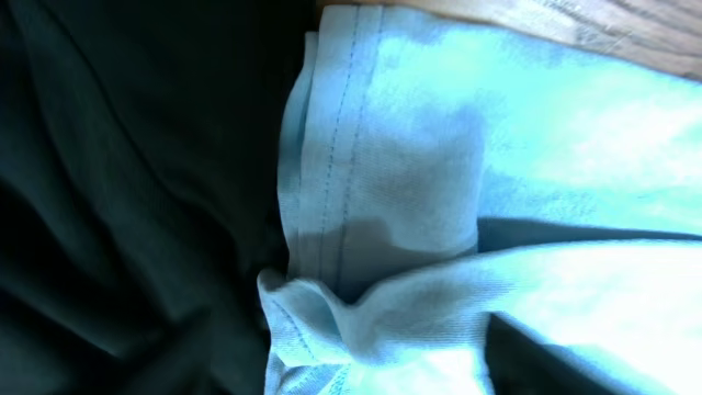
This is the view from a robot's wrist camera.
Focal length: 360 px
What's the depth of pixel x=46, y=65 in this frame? Approximately 96 mm.
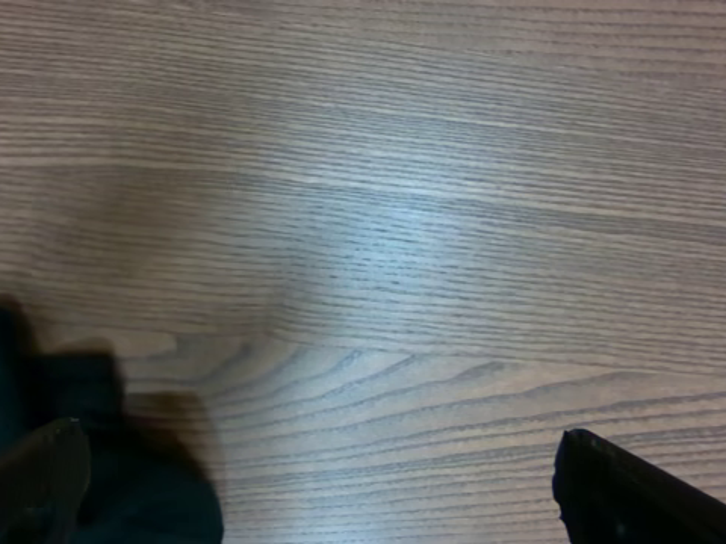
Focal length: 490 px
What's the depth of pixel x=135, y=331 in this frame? Approximately 255 mm.
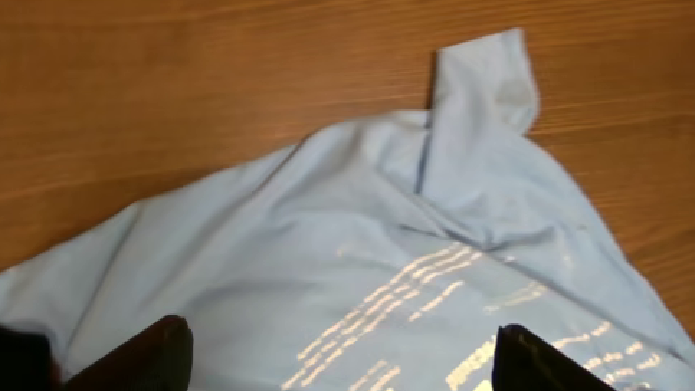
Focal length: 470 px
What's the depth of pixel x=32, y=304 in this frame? Approximately 325 mm.
